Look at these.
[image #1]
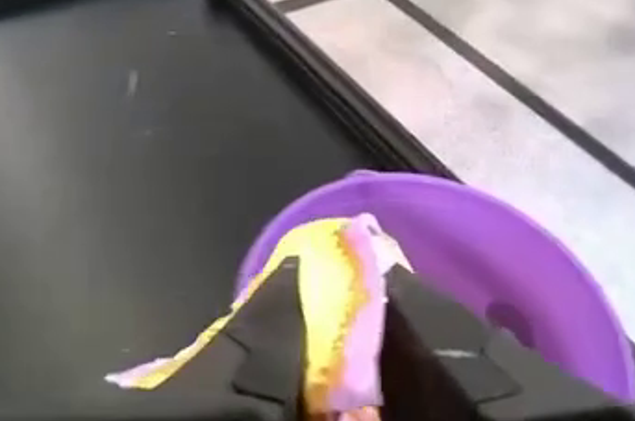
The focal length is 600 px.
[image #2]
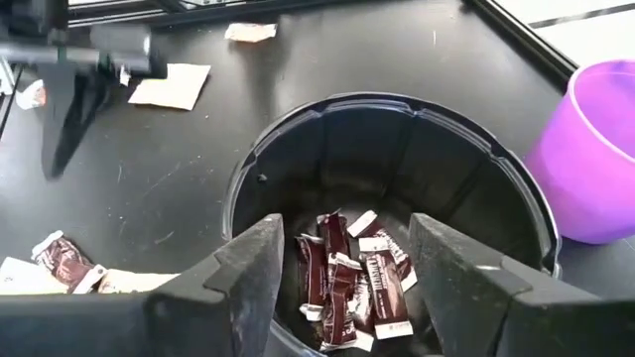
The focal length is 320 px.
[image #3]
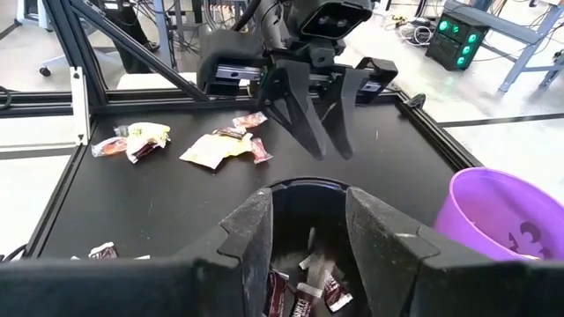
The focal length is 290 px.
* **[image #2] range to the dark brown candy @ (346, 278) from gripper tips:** 6 inches
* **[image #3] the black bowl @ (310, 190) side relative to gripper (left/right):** right
